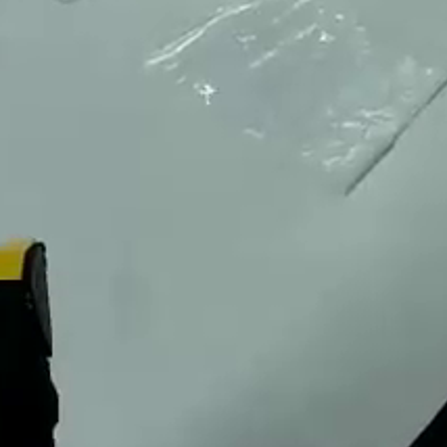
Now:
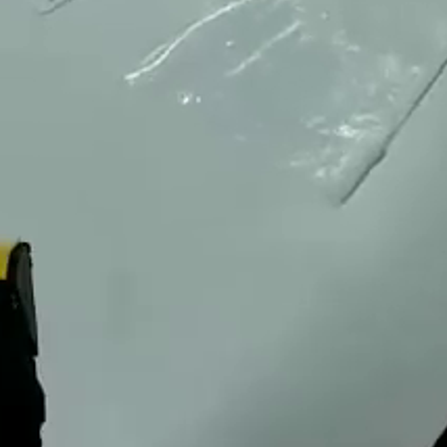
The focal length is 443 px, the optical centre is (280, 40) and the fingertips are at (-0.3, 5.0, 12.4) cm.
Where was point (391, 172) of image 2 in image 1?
[398, 167]
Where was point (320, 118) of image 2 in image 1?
[332, 112]
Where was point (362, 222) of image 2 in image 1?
[367, 215]
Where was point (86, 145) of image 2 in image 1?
[101, 130]
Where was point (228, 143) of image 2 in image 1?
[241, 132]
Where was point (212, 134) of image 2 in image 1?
[225, 126]
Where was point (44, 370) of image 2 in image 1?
[56, 370]
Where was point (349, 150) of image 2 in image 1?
[358, 142]
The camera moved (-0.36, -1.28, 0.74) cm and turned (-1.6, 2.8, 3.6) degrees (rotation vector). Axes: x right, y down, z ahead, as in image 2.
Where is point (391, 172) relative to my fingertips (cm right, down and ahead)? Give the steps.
Same point in image 1: (398, 167)
Lens distortion: significant, but it mostly cancels in the depth
With the camera's turn undone = (398, 167) rotated by (1.6, -2.8, -3.6) degrees = (382, 145)
Disparity in y = 145 - 172 = -27 px
Pixels from centre = 145 - 40 = 105 px
Depth = (focal length × move down - pixels from centre × move ahead) / disparity = (443 × (-1.28) - 105 × 0.74) / (-27) = (-567.04 - 77.7) / (-27) = -644.74 / (-27) = 23.9 cm
Right of the camera ≈ 6.3 cm
Down from the camera ≈ 7.5 cm
From the fingertips = (right, down, depth) - fingertips = (6.3, 7.5, 23.9) - (-0.3, 5.0, 12.4) = (6.6, 2.5, 11.5) cm
Between the fingers? no
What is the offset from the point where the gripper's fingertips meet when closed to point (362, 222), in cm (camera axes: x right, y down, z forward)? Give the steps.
Same point in image 1: (367, 215)
Lens distortion: too large to triangulate
Depth by eye ≈ 21.6 cm
Right of the camera ≈ 4.3 cm
Down from the camera ≈ 9.6 cm
From the fingertips = (right, down, depth) - fingertips = (4.3, 9.6, 21.6) - (-0.3, 5.0, 12.4) = (4.6, 4.6, 9.2) cm
Between the fingers? no
